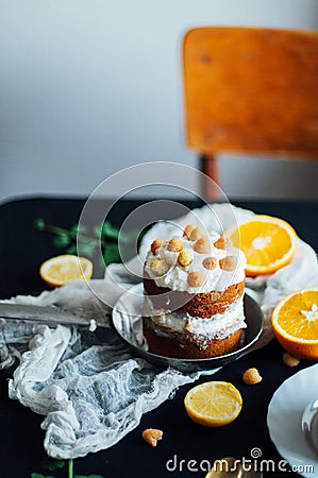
depth to the layered cream cake @ (194, 295) = 4.0 ft
range the lemon slice @ (213, 404) to the layered cream cake @ (194, 295) = 0.4 ft
camera proximity the halved orange @ (265, 243) vs the point at (255, 129) = the halved orange @ (265, 243)
